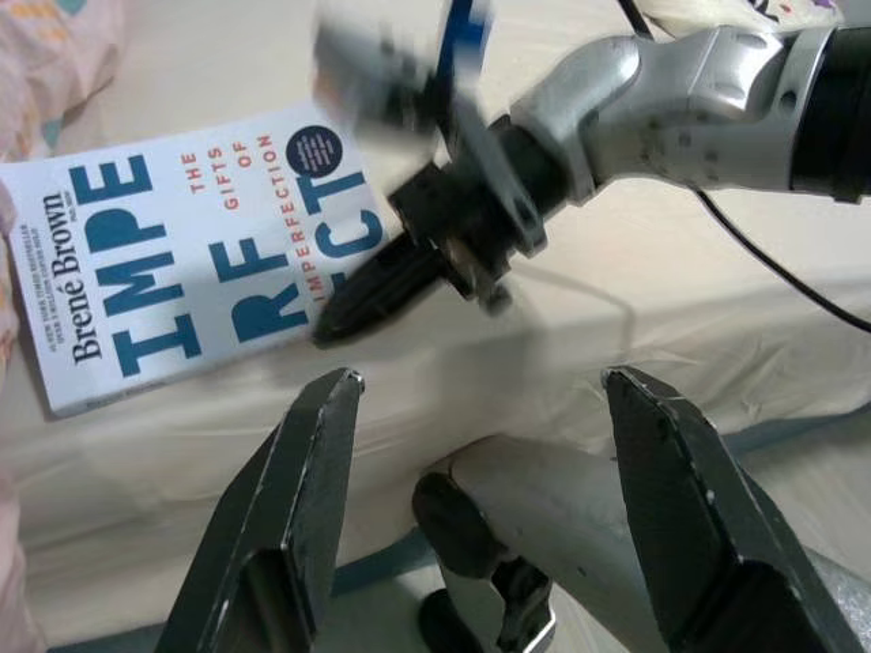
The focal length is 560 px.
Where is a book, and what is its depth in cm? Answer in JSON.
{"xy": [173, 257], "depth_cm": 30.8}
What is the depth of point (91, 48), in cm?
41.9
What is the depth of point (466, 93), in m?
0.23
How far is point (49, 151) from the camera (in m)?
0.38
